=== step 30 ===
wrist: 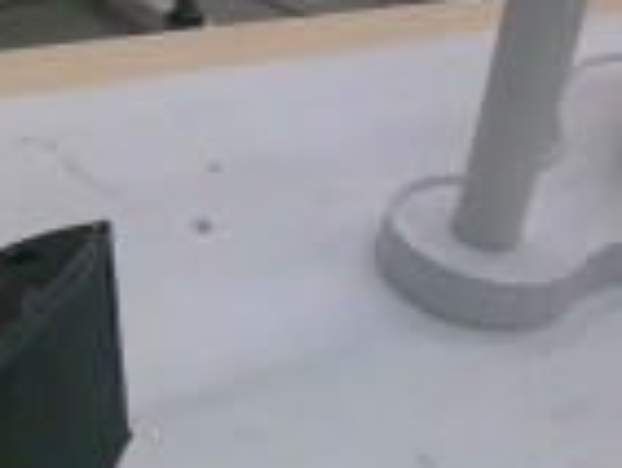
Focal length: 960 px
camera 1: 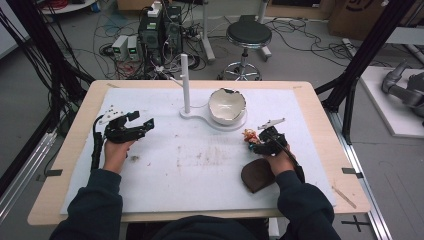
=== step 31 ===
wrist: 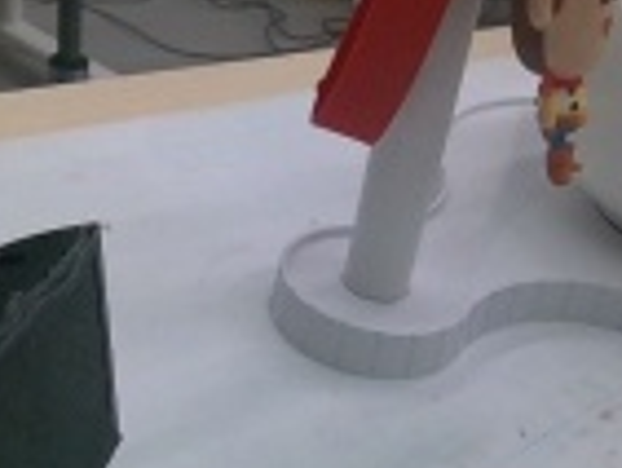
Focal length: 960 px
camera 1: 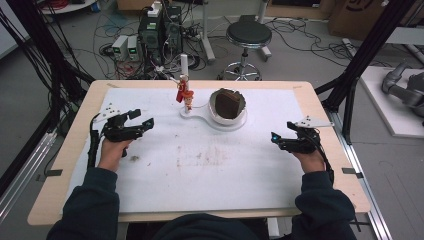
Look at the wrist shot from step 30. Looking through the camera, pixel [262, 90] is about 36cm away.
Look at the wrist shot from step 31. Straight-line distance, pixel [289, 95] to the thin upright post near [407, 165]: 18cm.
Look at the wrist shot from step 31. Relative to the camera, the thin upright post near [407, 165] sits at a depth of 26cm.
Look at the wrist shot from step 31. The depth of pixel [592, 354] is 29cm.
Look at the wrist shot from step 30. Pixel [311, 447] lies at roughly 21cm from the camera.
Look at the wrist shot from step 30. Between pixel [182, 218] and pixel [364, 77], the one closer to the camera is pixel [182, 218].
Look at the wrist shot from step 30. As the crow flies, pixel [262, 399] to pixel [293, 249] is 6cm.
